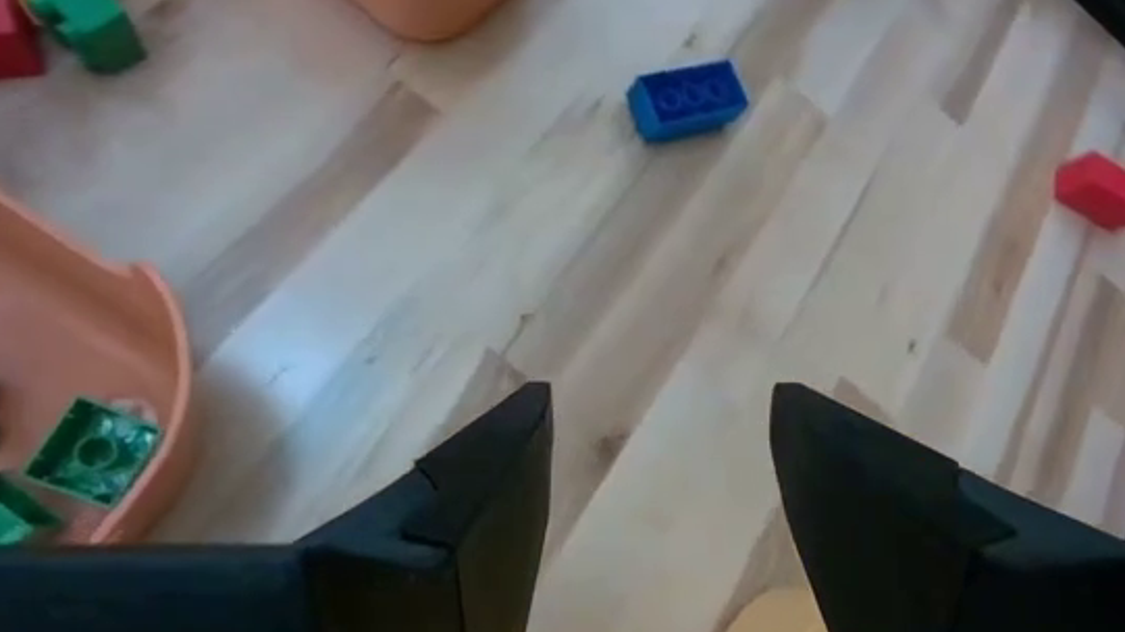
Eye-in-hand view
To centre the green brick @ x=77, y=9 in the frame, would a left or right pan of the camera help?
left

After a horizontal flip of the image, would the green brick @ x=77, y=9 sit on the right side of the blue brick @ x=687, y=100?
yes

